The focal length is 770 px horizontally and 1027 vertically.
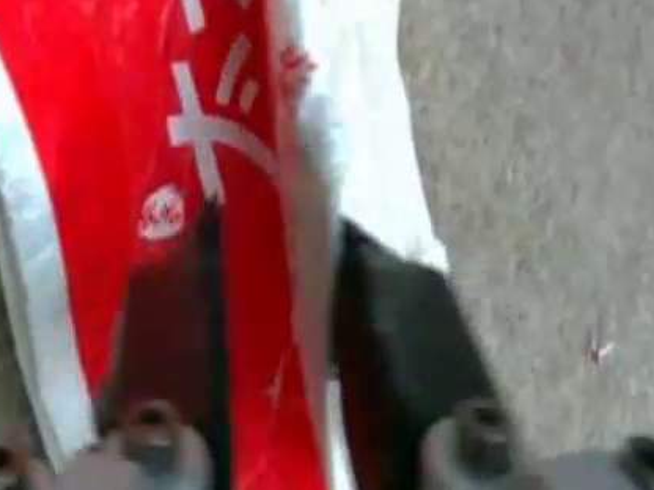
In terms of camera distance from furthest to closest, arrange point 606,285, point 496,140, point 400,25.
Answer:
point 606,285 > point 496,140 > point 400,25

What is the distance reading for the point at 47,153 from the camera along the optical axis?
114 mm

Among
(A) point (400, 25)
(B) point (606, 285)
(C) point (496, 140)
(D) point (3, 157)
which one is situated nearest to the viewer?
(D) point (3, 157)

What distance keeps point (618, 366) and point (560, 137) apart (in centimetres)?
9.0

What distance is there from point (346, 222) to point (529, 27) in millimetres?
137

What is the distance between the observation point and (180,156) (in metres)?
0.126

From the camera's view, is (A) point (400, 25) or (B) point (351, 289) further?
(A) point (400, 25)

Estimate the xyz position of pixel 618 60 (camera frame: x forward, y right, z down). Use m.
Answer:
(0.288, 0.100, -0.048)

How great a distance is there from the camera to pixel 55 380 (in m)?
0.117

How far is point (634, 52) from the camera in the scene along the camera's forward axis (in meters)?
0.299

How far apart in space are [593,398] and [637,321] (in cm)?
4.2

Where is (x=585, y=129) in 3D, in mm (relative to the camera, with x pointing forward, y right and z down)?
(273, 84, -29)

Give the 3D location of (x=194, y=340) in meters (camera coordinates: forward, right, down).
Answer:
(0.096, -0.017, 0.009)

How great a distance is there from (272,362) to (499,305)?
0.123m

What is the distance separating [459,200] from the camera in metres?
0.217

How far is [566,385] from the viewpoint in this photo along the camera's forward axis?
0.918 feet

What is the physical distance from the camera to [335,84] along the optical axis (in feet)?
0.396

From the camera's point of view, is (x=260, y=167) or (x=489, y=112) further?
(x=489, y=112)

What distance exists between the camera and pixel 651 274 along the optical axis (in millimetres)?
331

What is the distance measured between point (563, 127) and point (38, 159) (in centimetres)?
18.9

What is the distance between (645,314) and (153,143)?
259mm

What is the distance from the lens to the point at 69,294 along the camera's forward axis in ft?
0.385
